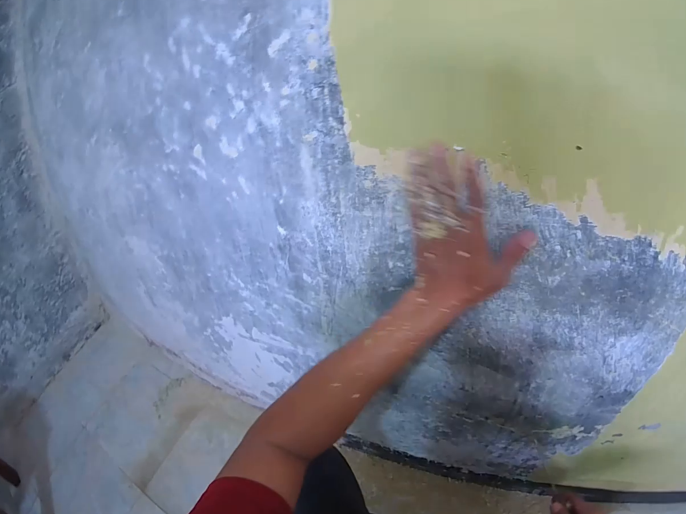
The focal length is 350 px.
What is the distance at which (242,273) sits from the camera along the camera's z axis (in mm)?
585

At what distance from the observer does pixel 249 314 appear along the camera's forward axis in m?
0.655

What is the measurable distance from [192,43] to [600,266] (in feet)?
1.813

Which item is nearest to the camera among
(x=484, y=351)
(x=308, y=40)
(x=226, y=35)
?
(x=308, y=40)

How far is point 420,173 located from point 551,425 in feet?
1.575

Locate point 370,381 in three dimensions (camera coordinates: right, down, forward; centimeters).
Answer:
(2.5, 12.6, 33.8)

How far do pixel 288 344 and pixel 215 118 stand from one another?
425mm

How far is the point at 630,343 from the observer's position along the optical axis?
313 mm

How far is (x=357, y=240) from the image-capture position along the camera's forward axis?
1.396 ft

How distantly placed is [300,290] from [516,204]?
1.123 feet

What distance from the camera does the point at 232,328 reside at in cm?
72.8

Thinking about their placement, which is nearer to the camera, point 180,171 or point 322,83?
point 322,83

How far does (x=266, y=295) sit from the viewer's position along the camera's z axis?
589 millimetres

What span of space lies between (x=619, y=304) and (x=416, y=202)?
10.19 inches

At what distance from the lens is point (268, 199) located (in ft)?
1.488

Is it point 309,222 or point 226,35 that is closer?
point 226,35

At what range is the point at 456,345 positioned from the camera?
450 mm

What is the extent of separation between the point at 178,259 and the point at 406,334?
54.1cm

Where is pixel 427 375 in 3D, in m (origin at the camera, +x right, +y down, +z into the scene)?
(0.129, 0.187, 0.518)

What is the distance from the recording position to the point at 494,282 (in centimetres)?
32.1

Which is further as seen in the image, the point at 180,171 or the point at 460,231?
the point at 180,171

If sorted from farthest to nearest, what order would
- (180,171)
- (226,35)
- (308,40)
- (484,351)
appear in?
(180,171)
(484,351)
(226,35)
(308,40)

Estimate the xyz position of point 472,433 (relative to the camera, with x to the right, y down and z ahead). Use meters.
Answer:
(0.232, 0.336, 0.567)
